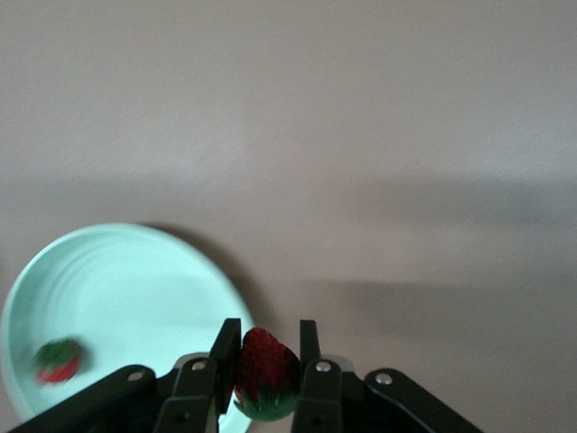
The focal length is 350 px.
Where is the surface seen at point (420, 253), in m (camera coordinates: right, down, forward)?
(0.088, 0.023, 0.237)

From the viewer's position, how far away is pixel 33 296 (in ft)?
0.87

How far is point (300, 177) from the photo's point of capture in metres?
0.24

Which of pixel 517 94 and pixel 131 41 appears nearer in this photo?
pixel 517 94

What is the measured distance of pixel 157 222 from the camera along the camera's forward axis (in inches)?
10.19

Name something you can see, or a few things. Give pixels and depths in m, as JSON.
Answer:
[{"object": "plate", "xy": [125, 280], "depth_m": 0.265}]

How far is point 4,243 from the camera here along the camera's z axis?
27.9 centimetres

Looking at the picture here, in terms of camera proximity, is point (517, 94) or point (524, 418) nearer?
point (517, 94)

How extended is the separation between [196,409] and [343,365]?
0.17 metres

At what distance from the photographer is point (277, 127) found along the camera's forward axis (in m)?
0.24

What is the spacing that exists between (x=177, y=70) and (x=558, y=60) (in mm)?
245

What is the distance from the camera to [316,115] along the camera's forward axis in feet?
0.77

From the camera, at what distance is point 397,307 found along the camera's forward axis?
243mm

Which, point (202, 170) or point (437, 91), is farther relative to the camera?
point (202, 170)

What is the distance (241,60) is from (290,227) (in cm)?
11.9

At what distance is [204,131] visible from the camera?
9.67 inches

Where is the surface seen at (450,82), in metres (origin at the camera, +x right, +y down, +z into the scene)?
(0.101, -0.088, 0.221)

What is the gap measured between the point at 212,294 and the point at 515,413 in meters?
0.23
